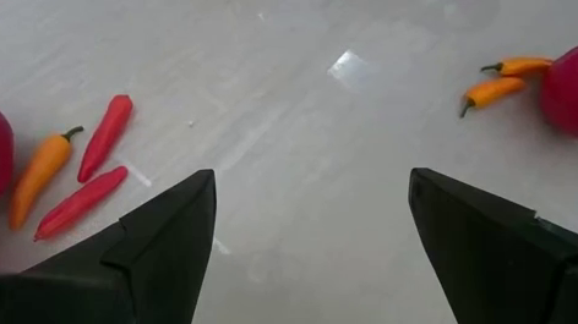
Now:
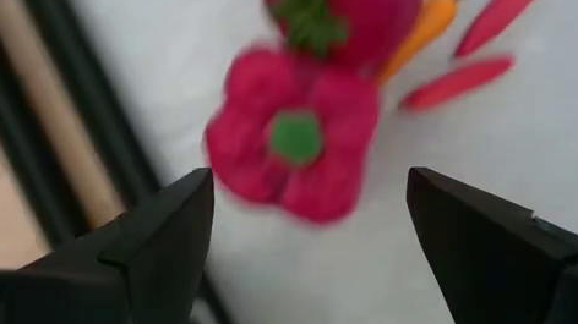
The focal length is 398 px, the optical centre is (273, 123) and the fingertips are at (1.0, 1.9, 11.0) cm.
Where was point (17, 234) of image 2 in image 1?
out of view
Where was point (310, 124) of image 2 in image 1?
out of view
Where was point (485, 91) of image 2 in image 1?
[114, 197]
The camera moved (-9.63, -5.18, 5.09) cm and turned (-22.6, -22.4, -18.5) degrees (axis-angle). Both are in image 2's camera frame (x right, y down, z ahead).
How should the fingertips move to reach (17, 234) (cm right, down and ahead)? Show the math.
Same point in image 1: out of view, so can't triangulate
Estimated depth ≈ 23.0 cm
Right of the camera ≈ -15.0 cm
Down from the camera ≈ 6.5 cm
Offset = (right, down, depth) - fingertips = (-15.0, 6.5, 23.0) - (1.0, 1.9, 11.0) = (-16.0, 4.6, 12.0) cm
Between the fingers? no
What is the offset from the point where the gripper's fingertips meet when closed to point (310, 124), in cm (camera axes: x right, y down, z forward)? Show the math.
Same point in image 1: out of view, so can't triangulate
Estimated depth ≈ 13.8 cm
Right of the camera = (x - centre x) × depth / focal length = (310 - 273) × 13.8 / 398 = 1.3 cm
Down from the camera = (y - centre y) × depth / focal length = (124 - 123) × 13.8 / 398 = 0.0 cm
Offset = (right, down, depth) - fingertips = (1.3, 0.0, 13.8) - (1.0, 1.9, 11.0) = (0.3, -1.9, 2.8) cm
Between the fingers? no
